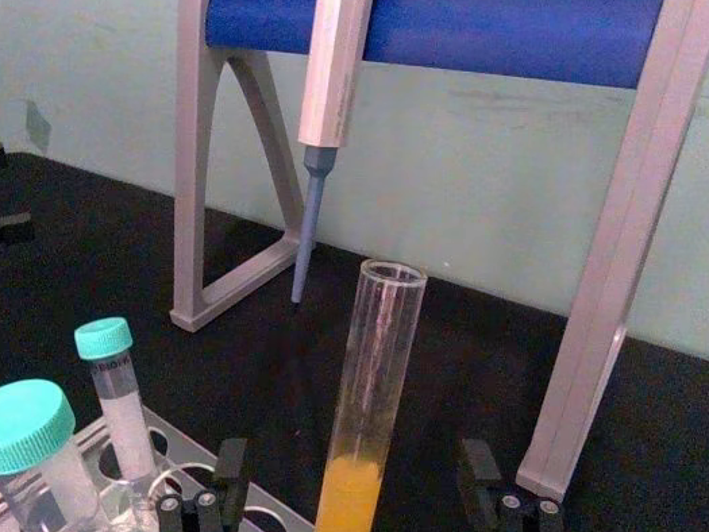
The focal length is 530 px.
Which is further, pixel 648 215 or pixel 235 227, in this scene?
pixel 235 227

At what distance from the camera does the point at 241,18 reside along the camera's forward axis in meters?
0.331

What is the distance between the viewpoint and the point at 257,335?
41.4cm

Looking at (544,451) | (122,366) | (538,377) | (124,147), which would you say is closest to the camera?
(122,366)

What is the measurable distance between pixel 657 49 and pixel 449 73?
0.201 meters

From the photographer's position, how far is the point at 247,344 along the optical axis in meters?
0.404

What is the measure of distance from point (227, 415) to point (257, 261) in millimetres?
179

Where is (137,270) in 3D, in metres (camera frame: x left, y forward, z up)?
(0.208, 0.499, -0.005)

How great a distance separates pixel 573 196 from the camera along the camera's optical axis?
39.4cm

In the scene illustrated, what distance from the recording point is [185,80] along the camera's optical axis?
0.359 m

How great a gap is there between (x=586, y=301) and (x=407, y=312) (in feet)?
0.491

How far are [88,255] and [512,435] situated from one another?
432 millimetres

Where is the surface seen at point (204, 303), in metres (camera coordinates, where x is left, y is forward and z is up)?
(0.122, 0.427, -0.030)

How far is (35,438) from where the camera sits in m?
0.166

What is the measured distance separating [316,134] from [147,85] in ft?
1.298

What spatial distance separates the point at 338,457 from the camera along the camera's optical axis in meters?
0.159

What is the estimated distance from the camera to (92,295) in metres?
0.466

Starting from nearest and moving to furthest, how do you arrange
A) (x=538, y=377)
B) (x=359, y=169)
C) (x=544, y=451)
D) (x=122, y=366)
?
(x=122, y=366) → (x=544, y=451) → (x=538, y=377) → (x=359, y=169)

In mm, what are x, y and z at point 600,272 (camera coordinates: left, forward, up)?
(-113, 249, -3)

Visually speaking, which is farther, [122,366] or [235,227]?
[235,227]

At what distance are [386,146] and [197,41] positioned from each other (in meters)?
0.176

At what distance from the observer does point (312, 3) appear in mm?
302

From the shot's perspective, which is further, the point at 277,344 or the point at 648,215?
the point at 277,344
